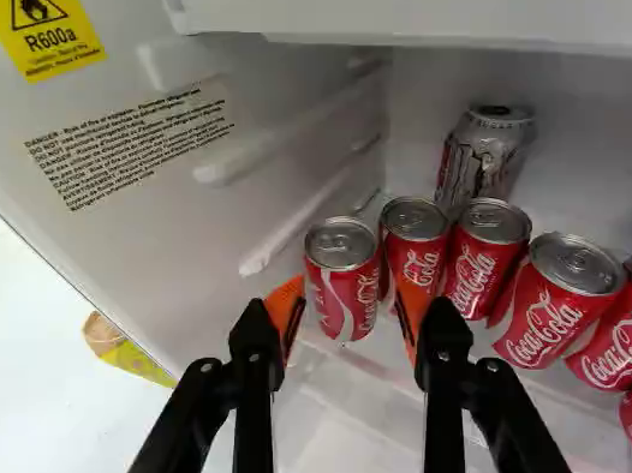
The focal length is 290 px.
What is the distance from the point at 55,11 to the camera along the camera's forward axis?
105mm

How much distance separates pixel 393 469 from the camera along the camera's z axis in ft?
1.52

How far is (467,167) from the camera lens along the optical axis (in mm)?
241

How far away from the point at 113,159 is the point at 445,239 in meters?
0.20

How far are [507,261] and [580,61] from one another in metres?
0.21

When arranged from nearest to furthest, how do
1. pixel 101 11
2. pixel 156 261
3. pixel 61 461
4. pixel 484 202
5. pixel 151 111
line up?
pixel 101 11, pixel 151 111, pixel 156 261, pixel 484 202, pixel 61 461

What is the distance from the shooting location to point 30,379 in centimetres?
69.6

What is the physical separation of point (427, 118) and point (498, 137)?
143 mm

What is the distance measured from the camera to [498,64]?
0.27 m

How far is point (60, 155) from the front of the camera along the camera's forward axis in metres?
0.12

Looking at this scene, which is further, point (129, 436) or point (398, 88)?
point (129, 436)

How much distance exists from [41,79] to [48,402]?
82.5 cm

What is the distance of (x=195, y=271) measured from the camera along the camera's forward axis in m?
0.19

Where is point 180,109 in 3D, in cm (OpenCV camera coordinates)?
(-6.7, -6.4, 15.2)

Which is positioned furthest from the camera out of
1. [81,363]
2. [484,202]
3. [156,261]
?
[81,363]

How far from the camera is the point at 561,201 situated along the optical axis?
30.8cm

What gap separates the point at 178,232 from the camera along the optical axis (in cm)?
17.3

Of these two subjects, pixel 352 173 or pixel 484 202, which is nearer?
pixel 484 202

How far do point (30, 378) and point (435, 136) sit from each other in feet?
3.20

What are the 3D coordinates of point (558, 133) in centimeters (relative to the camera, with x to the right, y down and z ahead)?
(25.5, -10.9, 27.4)

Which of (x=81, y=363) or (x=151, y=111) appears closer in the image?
(x=151, y=111)

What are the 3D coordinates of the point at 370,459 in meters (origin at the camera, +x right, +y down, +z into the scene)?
(0.094, 0.382, 0.480)

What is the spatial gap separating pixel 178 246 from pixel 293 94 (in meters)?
0.13
